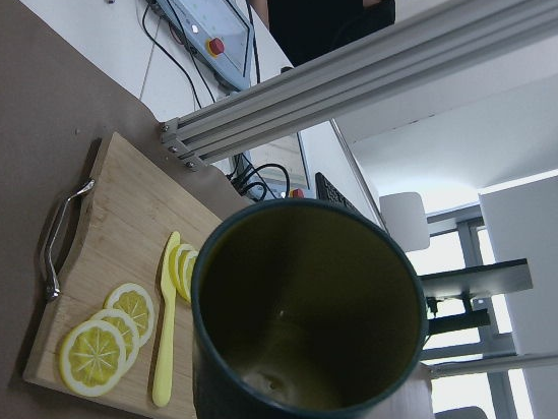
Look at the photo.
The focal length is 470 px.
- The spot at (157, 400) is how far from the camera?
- I'd estimate 42.1cm.
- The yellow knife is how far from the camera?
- 45.0cm.
